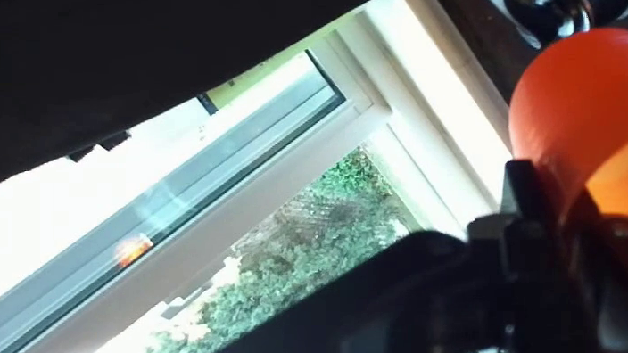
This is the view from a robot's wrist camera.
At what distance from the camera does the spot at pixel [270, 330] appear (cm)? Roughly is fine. roughly 10 cm
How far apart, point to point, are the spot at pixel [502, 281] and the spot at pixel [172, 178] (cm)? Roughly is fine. roughly 45 cm
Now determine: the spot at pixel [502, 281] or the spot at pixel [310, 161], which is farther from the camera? the spot at pixel [310, 161]
